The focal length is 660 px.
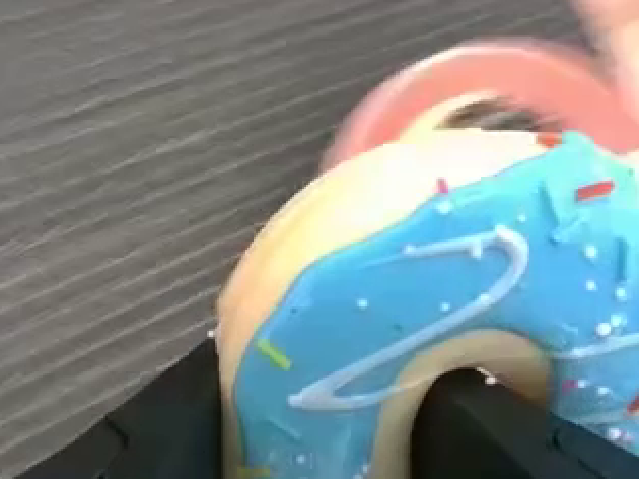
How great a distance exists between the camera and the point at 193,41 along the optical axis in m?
0.225

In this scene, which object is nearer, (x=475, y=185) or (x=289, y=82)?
(x=475, y=185)

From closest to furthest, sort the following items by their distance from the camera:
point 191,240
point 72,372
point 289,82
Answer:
point 72,372
point 191,240
point 289,82

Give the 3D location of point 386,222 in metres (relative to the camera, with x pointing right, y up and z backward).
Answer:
(0.008, 0.002, -0.081)

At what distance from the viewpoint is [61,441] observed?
180 mm

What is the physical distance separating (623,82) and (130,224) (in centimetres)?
24.2

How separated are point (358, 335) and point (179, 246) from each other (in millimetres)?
136

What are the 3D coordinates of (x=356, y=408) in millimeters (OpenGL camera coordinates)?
(4, -22, -84)

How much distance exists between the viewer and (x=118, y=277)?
197 millimetres

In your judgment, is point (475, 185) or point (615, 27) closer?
point (475, 185)

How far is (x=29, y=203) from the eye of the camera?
0.190 m

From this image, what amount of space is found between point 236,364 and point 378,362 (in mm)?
18

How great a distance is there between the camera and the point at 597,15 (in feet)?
1.055

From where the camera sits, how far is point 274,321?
8.0 centimetres

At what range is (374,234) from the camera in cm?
8.0

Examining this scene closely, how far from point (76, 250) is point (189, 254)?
0.035m

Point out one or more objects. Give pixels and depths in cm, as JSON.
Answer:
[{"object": "blue donut", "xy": [591, 291], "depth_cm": 8.4}]

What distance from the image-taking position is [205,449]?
0.079 metres
